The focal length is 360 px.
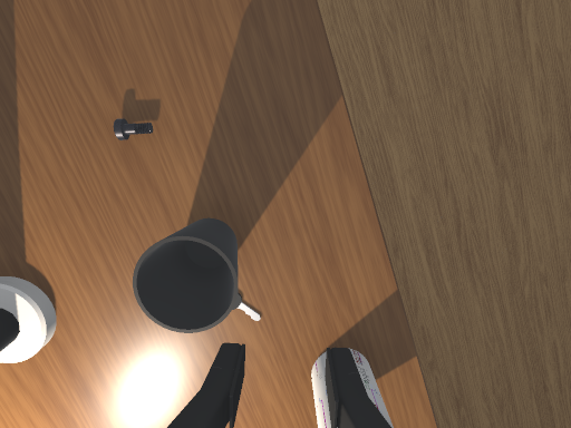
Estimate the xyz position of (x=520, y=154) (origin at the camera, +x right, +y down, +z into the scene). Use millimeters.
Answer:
(824, -209, 1265)

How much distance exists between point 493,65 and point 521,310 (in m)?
0.93

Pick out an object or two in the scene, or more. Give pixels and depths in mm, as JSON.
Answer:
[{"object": "bolt", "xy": [131, 128], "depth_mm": 324}, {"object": "key", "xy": [245, 308], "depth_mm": 381}, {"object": "cup", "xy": [189, 278], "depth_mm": 341}]

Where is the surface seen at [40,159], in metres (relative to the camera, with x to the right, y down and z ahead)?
(-0.233, -0.052, 0.343)

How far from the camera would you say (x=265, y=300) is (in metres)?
0.38

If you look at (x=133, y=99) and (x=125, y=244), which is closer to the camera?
(x=133, y=99)

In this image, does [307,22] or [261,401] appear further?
[261,401]

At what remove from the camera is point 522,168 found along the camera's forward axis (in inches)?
50.30

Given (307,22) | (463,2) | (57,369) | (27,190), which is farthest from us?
(463,2)

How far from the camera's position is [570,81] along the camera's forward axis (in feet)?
3.98

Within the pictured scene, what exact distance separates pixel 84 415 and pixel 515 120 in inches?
56.07

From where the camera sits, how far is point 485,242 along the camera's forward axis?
1340 mm

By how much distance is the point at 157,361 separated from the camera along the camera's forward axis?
1.301 feet

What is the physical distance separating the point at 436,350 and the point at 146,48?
1.51 metres

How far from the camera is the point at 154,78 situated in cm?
32.8

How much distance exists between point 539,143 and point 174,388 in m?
1.39

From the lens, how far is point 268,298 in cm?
38.1

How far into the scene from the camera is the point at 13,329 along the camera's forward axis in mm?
354
